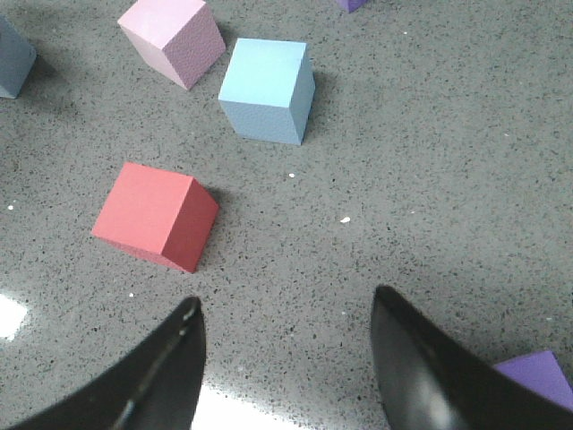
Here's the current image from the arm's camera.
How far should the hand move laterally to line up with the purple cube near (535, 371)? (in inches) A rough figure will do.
5 inches right.
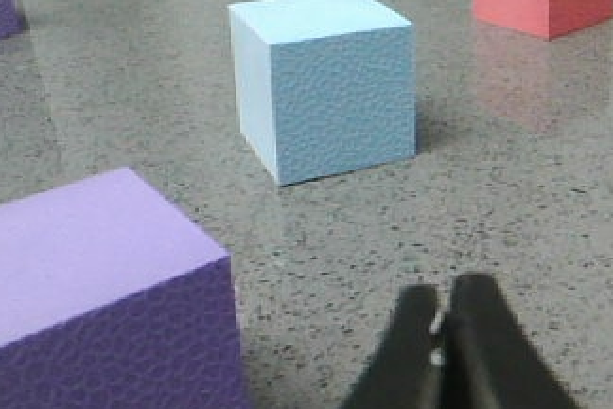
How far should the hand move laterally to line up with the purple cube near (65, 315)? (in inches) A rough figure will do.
3 inches left.
